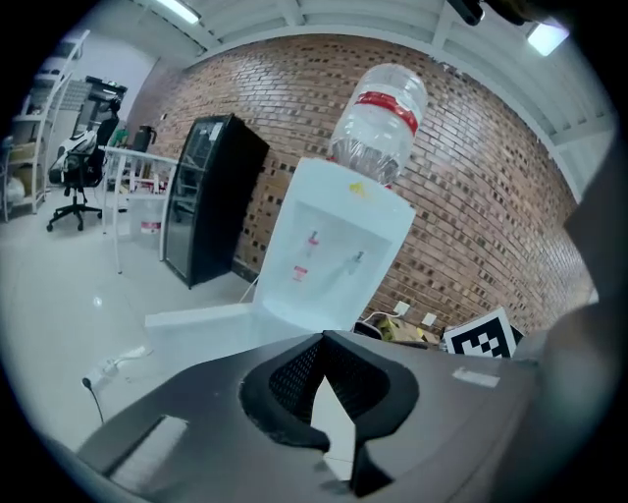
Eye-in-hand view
The distance between the lens and pixel <282, 181> is 35.7 inches.
Pixel <292, 216> lies at a distance from pixel <401, 284> of about 33.1 inches.
Pixel <305, 150> and pixel <429, 289> sit about 46.9 inches from each other.
From the lens, pixel <292, 216> is about 12.2 inches away.
Between pixel <366, 169> and pixel <305, 150>, the more distant from the lens is pixel <305, 150>.
